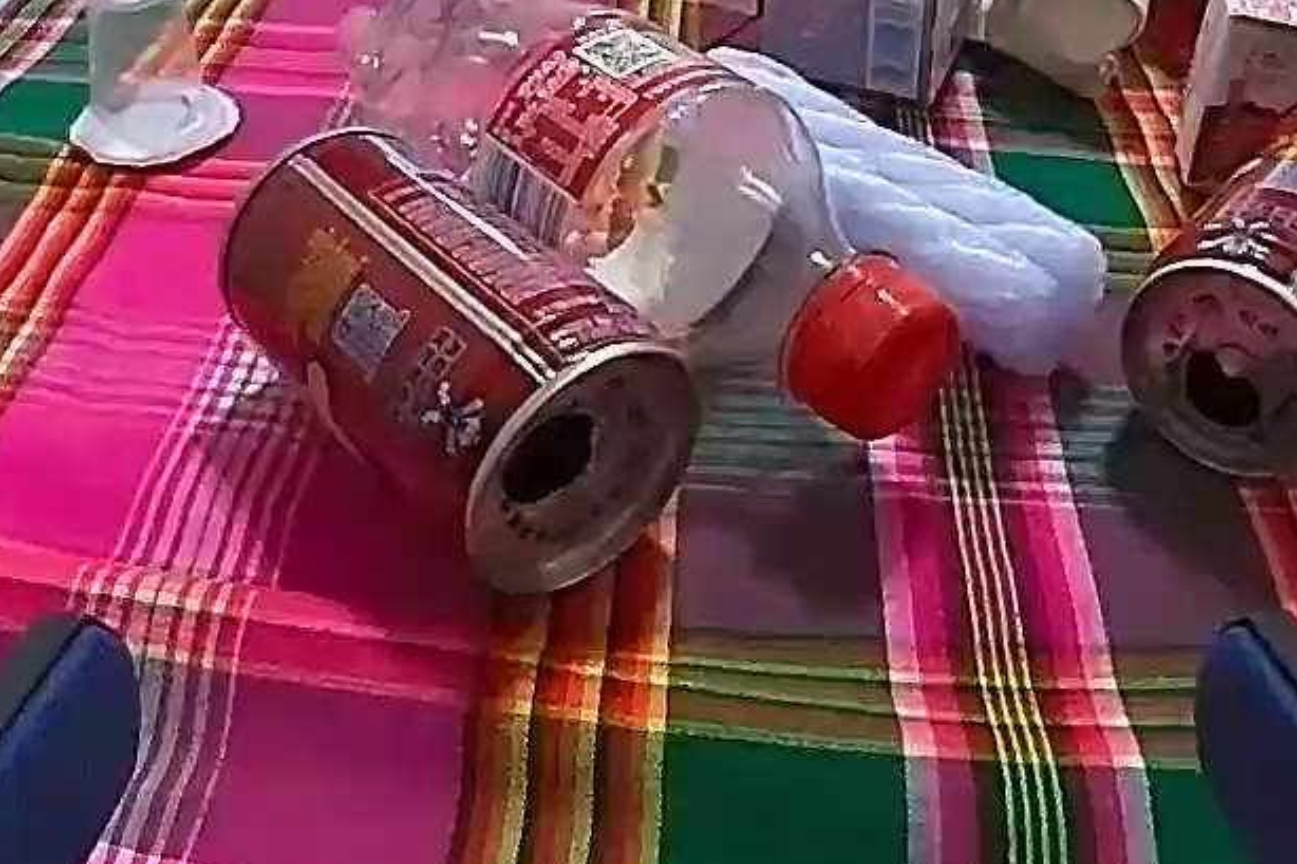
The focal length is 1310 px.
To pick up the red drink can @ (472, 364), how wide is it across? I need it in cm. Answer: 4.5 cm
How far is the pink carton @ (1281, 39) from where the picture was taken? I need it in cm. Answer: 29.3 cm
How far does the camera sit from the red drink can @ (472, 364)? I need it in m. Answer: 0.195 m
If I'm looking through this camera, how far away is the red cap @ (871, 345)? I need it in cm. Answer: 21.7 cm
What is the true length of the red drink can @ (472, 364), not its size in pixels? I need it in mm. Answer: 94 mm
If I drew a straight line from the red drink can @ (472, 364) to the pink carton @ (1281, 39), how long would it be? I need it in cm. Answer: 21.6 cm
